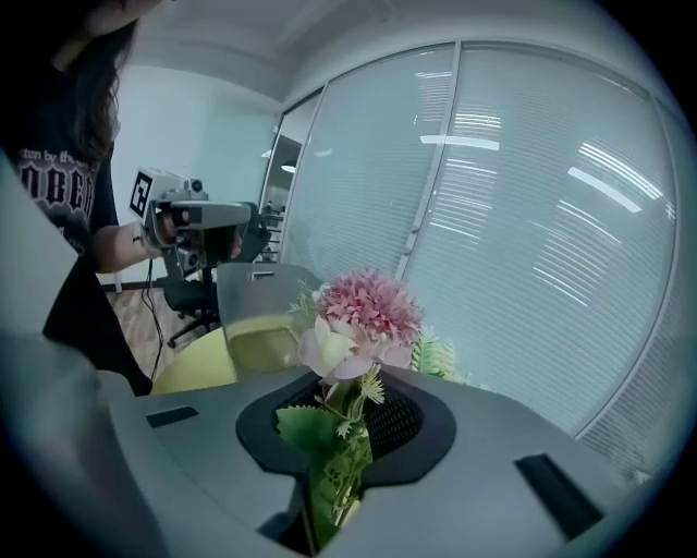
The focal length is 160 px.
Checking the spot at 334,246 against the spot at 429,168, the one with less depth is the spot at 429,168.
Checking the spot at 465,153 against the spot at 279,201, the one with less depth is the spot at 465,153.
Checking the spot at 362,202 against the spot at 272,206, the one with less depth is the spot at 362,202.
The distance from the camera to the spot at 416,167 is 60.9 centimeters.
As the crow flies, the spot at 465,153 to the spot at 362,202 is 52.7 centimeters.
